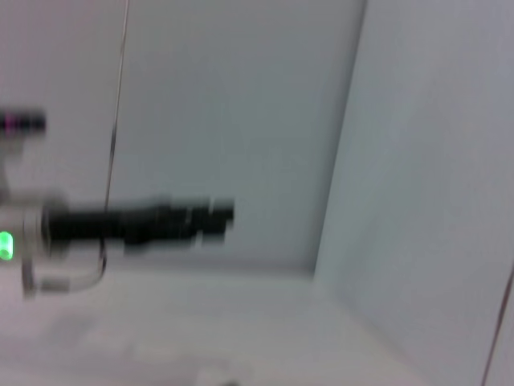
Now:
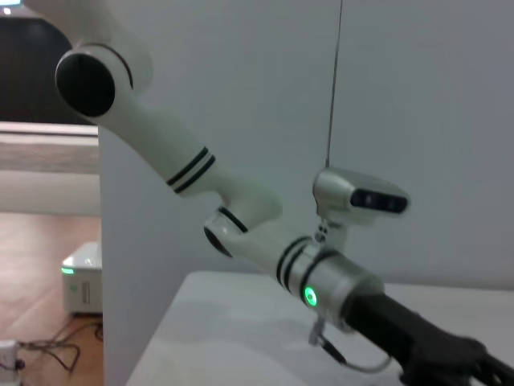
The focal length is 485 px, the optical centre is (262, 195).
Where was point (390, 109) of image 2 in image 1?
[184, 82]
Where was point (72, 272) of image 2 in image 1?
out of view
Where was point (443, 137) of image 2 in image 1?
[235, 116]
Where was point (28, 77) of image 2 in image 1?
out of view
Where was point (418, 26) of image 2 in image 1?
out of view
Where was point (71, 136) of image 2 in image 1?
out of view
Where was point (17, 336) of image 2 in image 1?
out of view
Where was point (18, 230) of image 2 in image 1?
out of view
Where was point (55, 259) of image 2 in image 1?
out of view
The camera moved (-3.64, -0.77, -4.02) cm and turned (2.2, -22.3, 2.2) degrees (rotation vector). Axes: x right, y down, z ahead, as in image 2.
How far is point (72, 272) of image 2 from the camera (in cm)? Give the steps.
Same point in image 1: out of view, so can't triangulate
Estimated depth ~ 211.0 cm
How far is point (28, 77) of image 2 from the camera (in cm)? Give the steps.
Same point in image 1: out of view, so can't triangulate
Estimated depth ~ 554.8 cm
